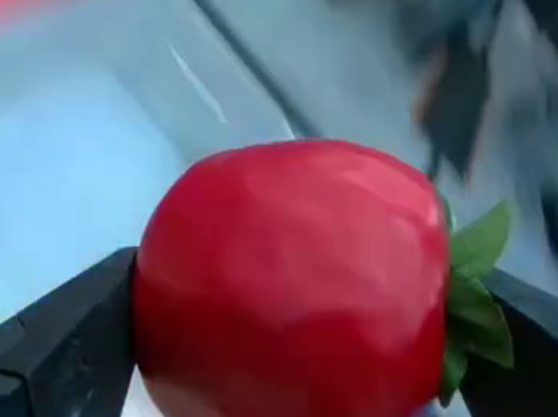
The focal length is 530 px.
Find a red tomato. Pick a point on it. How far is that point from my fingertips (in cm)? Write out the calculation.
Where the fingertips would meet: pixel (287, 272), depth ≈ 10.9 cm
Red tomato: pixel (292, 255), depth ≈ 8.1 cm
Ahead = object depth - fingertip depth = 8.1 - 10.9 = -2.8 cm
Right of the fingertips ≈ -0.2 cm
Down from the fingertips ≈ -0.7 cm
Distance = √(ahead² + right² + down²) = √((-2.8)² + (-0.2)² + (-0.7)²) = 2.9 cm
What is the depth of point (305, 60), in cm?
206.7
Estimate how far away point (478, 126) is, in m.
3.072
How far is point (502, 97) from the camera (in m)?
3.547
